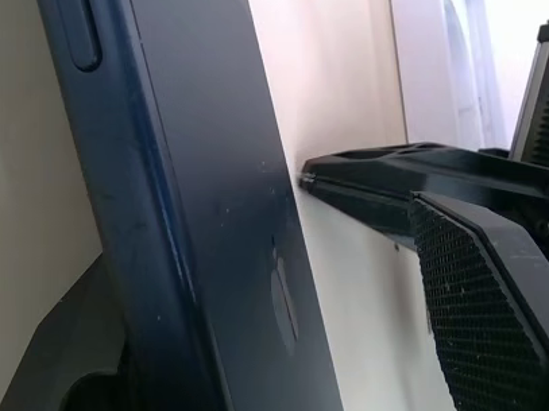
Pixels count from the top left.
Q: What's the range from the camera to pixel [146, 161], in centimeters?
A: 6.0 cm
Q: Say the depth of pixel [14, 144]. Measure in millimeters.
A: 83 mm
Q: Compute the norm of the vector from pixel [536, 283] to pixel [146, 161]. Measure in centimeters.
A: 5.1 cm
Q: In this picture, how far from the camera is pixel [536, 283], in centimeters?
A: 6.9 cm
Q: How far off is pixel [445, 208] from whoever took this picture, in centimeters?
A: 9.3 cm
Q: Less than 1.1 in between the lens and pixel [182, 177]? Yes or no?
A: no
